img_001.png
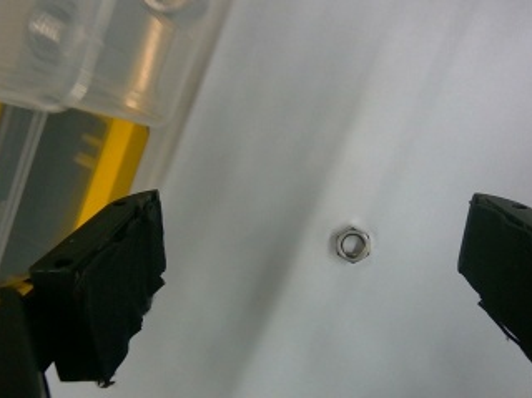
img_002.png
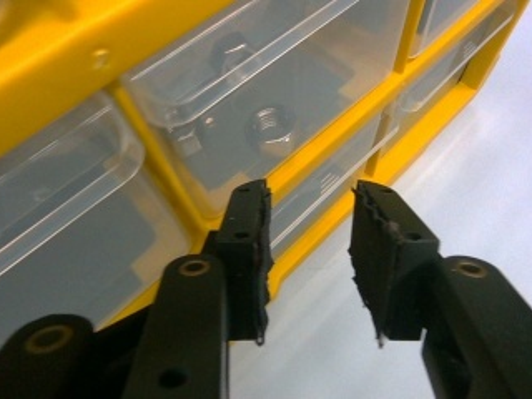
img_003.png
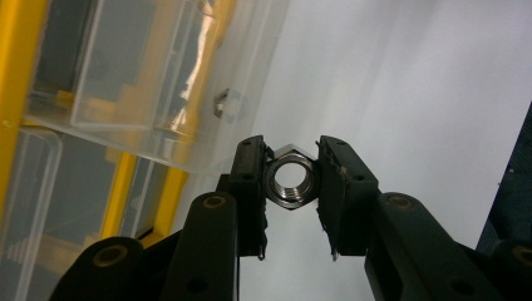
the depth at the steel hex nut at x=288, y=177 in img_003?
31.0 cm
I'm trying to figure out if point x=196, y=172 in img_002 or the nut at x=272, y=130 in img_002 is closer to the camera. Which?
point x=196, y=172 in img_002
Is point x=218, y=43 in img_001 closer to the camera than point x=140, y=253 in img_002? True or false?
false
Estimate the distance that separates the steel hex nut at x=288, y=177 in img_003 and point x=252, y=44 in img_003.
15.6 cm
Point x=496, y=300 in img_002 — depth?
6.0 cm
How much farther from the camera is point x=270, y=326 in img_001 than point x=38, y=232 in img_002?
18.1 cm
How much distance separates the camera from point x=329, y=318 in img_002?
23.8 cm
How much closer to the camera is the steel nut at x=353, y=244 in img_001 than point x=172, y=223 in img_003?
8.1 cm
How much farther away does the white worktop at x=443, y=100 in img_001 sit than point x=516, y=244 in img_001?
14.8 cm
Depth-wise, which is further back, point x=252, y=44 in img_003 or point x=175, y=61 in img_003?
point x=252, y=44 in img_003
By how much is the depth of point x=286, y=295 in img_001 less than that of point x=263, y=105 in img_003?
6.1 cm
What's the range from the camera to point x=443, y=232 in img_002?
25.8 cm
